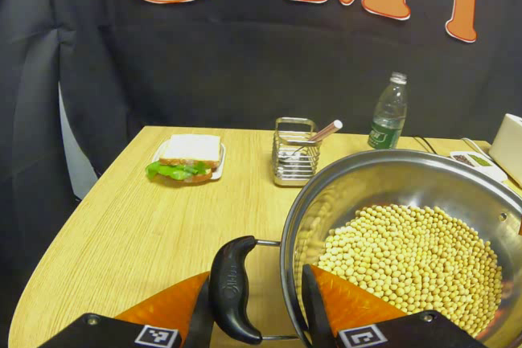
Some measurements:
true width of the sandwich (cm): 11
